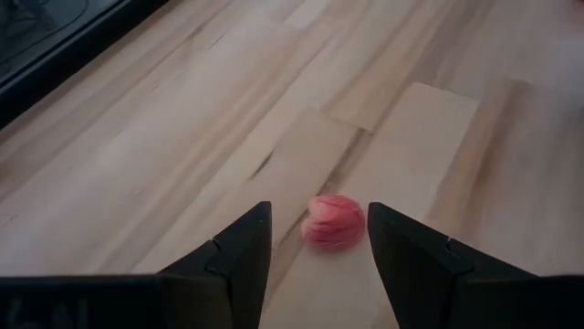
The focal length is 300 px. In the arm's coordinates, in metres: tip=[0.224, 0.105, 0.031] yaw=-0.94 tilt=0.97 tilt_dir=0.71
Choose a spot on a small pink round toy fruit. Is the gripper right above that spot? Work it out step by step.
Small pink round toy fruit: at (332, 224)
Spot straight below the gripper: (325, 252)
Error right in the image ≈ 0.004 m
Error up in the image ≈ 0.008 m
Image right, in the arm's axes = (cos(yaw), sin(yaw)) = (cos(-0.94), sin(-0.94)) = (0.590, -0.808)
Image up, in the arm's axes = (-sin(yaw), cos(yaw)) = (0.808, 0.590)
Move = error right * image right + error up * image up = 0.004 * (0.590, -0.808) + 0.008 * (0.808, 0.590) = (0.009, 0.001) m
Goal = tip + move = (0.224, 0.105) + (0.009, 0.001) = (0.233, 0.106) m
Distance to move = sqrt(0.009^2 + 0.001^2) = 0.009 m
Lined up (within 0.02 m)? 0.009 < 0.02, so yes
